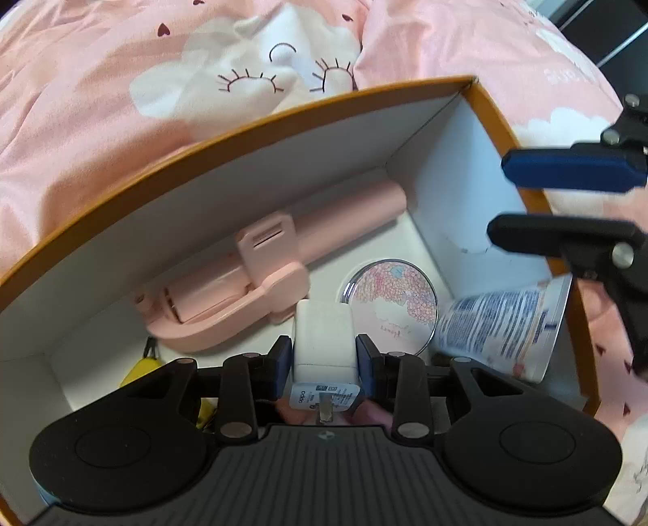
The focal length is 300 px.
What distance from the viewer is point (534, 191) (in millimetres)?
119

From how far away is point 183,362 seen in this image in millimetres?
90

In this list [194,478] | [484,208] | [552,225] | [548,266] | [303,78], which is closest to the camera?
[194,478]

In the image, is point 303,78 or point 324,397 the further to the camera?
point 303,78

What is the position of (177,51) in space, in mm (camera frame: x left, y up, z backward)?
(112, 167, -165)

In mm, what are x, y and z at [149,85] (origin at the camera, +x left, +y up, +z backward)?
(122, 129, -155)

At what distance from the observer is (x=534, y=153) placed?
87mm

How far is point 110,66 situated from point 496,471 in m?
0.282

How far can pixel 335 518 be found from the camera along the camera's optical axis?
0.116 ft

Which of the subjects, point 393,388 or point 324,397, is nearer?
point 393,388

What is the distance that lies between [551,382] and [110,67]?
38.6 centimetres

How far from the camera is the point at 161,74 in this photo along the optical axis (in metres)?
0.159

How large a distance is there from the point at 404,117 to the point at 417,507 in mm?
148

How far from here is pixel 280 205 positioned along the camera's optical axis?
0.574 ft

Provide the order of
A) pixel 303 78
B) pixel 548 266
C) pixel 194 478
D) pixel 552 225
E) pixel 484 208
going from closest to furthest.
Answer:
pixel 194 478 < pixel 552 225 < pixel 548 266 < pixel 484 208 < pixel 303 78

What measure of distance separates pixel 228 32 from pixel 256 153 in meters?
0.195

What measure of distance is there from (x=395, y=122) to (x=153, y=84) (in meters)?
0.166

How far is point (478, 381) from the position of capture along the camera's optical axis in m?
0.083

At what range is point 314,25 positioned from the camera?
208 mm

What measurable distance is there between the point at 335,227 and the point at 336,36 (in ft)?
0.644

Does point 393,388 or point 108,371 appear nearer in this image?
point 393,388

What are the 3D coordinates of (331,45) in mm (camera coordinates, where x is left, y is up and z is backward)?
(-5, 202, -217)

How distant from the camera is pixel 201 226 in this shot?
0.429ft
